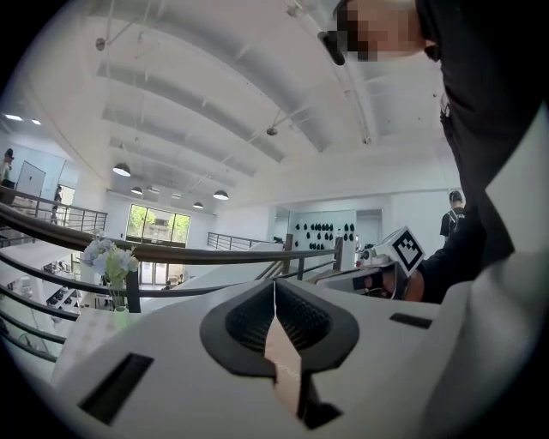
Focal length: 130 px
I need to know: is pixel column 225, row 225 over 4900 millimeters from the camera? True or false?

true

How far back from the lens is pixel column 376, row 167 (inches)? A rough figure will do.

88 inches

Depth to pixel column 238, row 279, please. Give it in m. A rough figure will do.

2.40 meters

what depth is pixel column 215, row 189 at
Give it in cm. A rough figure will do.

628 centimeters

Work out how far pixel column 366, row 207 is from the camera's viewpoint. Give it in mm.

3828 millimeters

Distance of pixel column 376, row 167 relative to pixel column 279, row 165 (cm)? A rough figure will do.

293 centimeters

